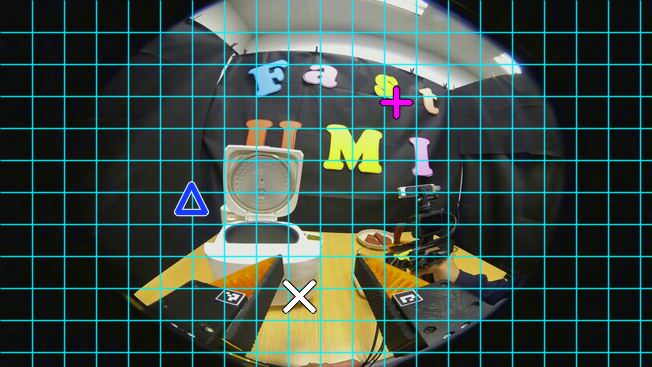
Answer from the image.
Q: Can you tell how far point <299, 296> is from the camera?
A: 248 mm
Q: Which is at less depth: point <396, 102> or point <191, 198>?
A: point <191, 198>
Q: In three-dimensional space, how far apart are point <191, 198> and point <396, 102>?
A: 1432 mm
